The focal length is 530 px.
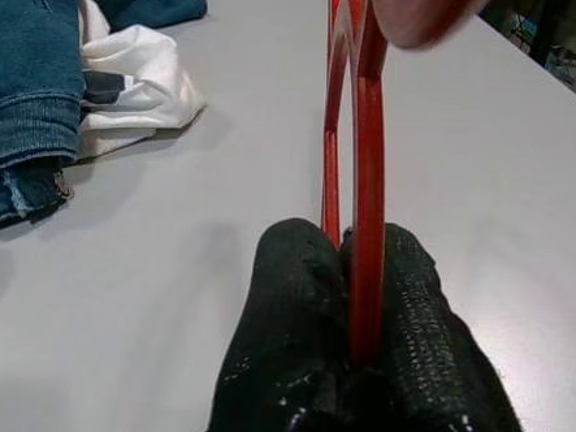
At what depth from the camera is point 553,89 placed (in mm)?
413

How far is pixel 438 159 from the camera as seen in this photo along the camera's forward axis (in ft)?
1.02

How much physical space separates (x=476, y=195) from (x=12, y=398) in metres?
0.23

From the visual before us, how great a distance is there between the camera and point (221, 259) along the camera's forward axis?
23.3 cm

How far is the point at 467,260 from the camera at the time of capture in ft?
0.79

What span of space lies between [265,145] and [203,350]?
0.501 feet

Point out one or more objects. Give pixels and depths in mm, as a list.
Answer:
- red bar (368,158): 62 mm

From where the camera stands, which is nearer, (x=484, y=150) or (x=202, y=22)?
(x=484, y=150)

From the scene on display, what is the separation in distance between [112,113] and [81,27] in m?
0.11

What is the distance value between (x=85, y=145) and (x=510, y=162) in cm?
25.0

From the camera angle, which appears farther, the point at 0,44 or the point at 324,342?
the point at 0,44

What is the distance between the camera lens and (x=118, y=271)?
22.4 cm

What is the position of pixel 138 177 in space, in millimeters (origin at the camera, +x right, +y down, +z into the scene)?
(-80, -20, 281)

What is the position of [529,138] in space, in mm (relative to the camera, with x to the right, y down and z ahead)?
(161, -51, 342)

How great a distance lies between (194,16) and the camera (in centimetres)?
48.4

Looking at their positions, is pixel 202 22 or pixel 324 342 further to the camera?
pixel 202 22

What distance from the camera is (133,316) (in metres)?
0.21

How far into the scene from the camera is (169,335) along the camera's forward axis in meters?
0.20
